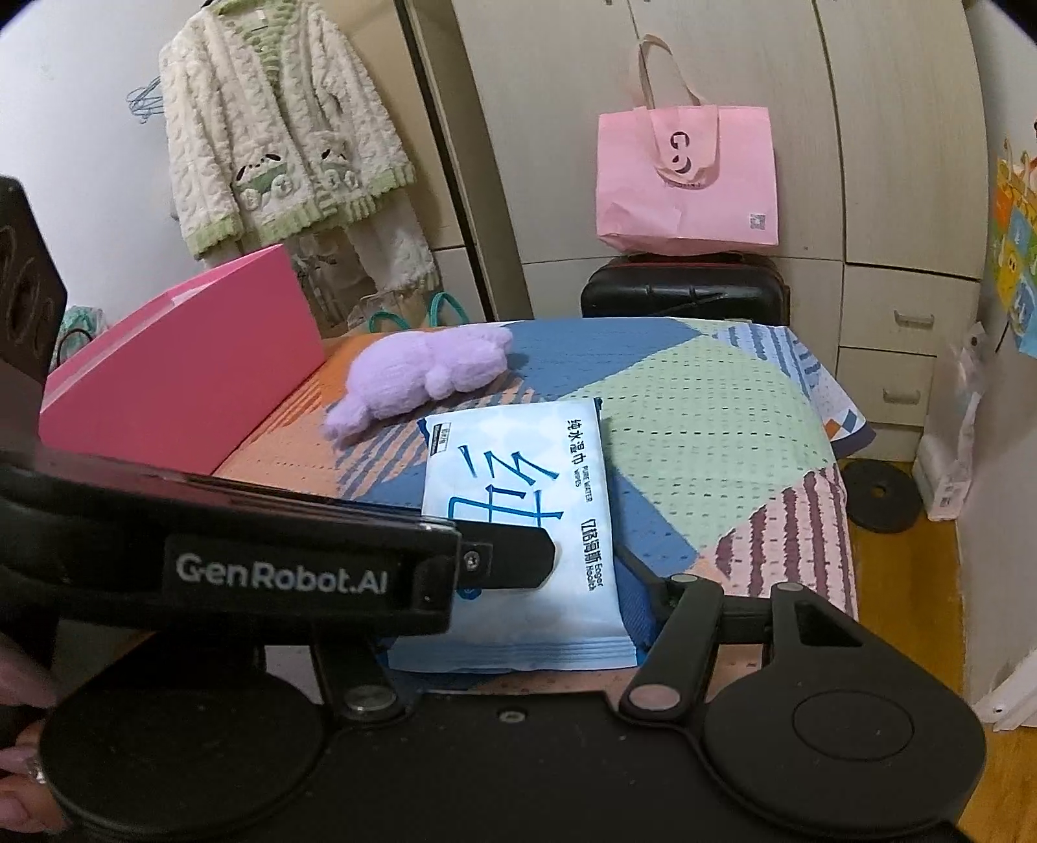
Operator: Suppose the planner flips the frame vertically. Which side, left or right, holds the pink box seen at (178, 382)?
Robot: Left
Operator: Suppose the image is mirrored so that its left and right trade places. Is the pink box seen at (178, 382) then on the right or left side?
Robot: Right
